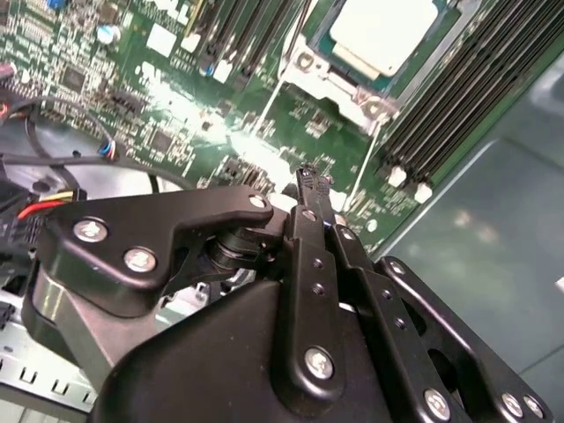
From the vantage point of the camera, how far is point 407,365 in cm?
7.4

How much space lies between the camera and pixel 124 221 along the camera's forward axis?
0.258 feet

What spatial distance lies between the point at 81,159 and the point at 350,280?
7.13 inches

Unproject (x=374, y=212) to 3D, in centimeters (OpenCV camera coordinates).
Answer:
(6.3, 0.3, 23.5)

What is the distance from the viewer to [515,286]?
199mm

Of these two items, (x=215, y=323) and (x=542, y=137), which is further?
(x=542, y=137)

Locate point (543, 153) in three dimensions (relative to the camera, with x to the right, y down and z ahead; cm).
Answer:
(12.6, -2.6, 16.6)

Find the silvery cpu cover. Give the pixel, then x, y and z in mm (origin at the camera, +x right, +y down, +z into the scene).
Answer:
[330, 84], at (27, -68, 190)

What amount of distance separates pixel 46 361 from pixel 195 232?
16.9cm

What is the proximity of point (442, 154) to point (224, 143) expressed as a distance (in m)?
0.133

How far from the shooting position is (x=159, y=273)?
0.071m

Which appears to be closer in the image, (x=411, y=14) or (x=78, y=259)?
(x=78, y=259)

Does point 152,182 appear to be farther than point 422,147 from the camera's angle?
Yes

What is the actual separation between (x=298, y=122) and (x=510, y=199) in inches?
4.68

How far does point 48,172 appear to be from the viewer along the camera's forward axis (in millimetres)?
244

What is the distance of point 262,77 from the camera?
0.642ft

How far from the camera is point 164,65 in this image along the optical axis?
0.194m

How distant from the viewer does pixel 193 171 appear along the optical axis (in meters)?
0.225
